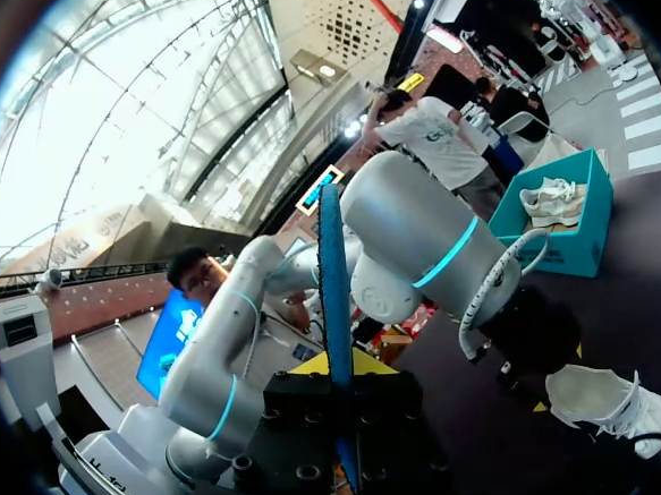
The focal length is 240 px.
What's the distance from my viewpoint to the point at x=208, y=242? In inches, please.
239.6
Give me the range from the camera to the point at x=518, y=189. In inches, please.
24.4
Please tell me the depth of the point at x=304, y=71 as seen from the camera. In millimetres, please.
5330
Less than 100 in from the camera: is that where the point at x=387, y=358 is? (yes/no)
yes
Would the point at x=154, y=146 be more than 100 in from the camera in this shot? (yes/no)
yes
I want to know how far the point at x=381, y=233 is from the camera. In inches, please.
8.0
